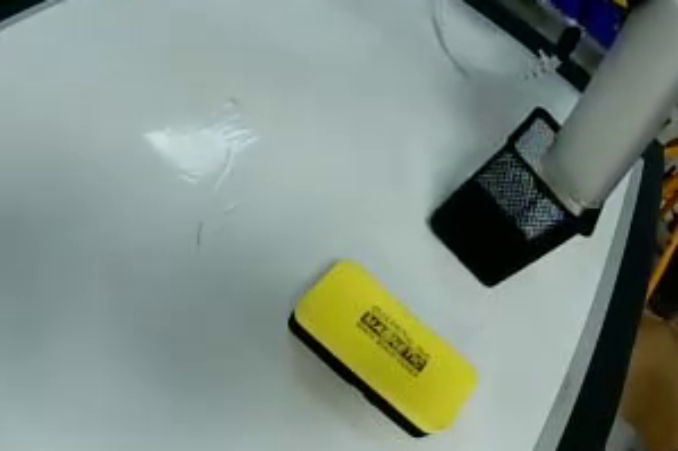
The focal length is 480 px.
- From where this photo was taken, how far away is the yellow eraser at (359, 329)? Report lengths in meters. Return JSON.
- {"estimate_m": 0.266}
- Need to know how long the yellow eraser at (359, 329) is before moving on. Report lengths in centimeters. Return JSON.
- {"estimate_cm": 10.9}
